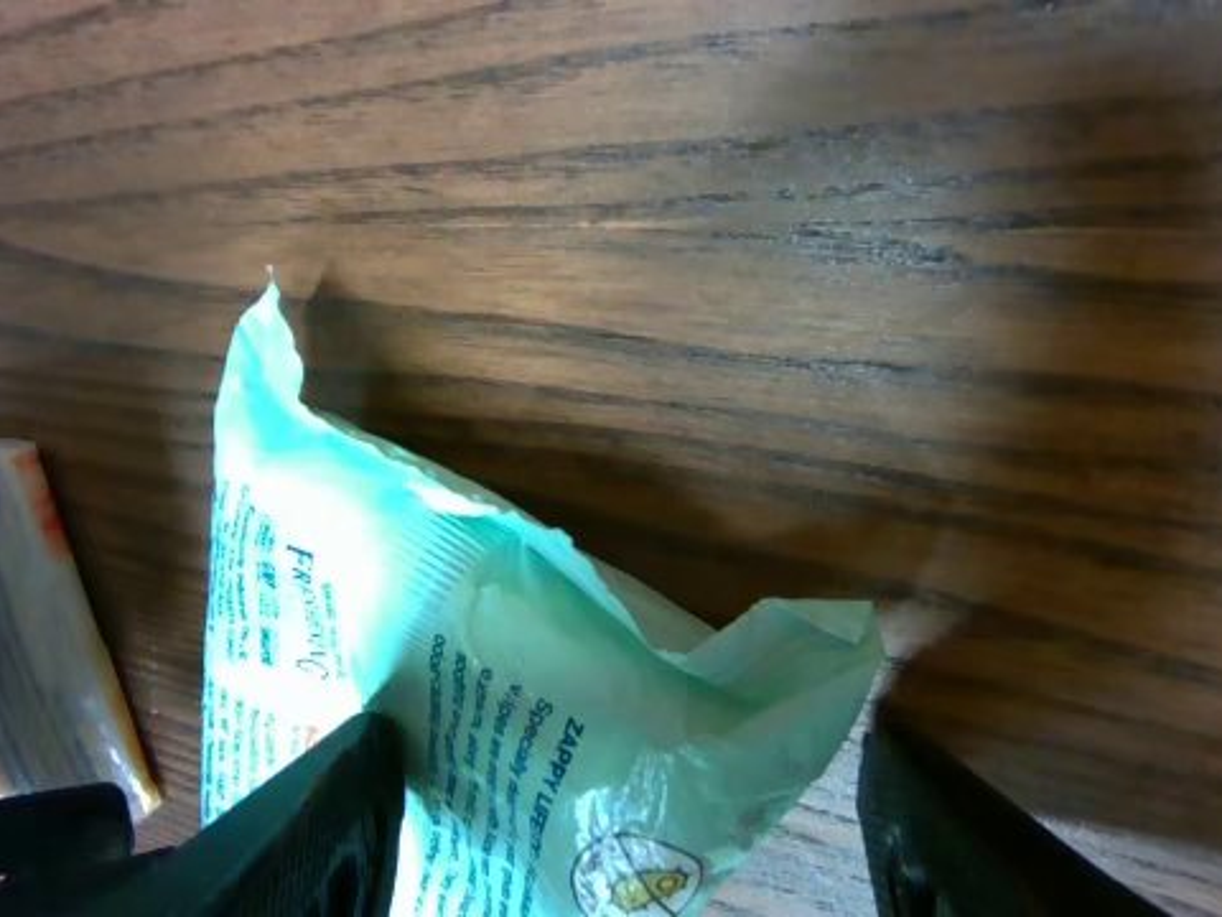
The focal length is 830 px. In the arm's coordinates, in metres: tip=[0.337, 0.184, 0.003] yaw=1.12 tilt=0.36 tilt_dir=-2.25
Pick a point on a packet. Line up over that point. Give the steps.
Packet: pixel (492, 666)
Where the gripper would land: (637, 758)
Gap right in the image ≈ -0.009 m
Gap up in the image ≈ 0.019 m
Image right, in the arm's axes = (cos(yaw), sin(yaw)) = (cos(1.12), sin(1.12)) = (0.436, 0.900)
Image up, in the arm's axes = (-sin(yaw), cos(yaw)) = (-0.900, 0.436)
Move = gap right * image right + gap up * image up = -0.009 * (0.436, 0.900) + 0.019 * (-0.900, 0.436) = (-0.021, 0.000) m
Target = tip + move = (0.337, 0.184) + (-0.021, 0.000) = (0.316, 0.184) m
Distance to move = sqrt((-0.021)^2 + 0.000^2) = 0.021 m
Lined up already (within 0.02 m)? 0.021 >= 0.02, so no
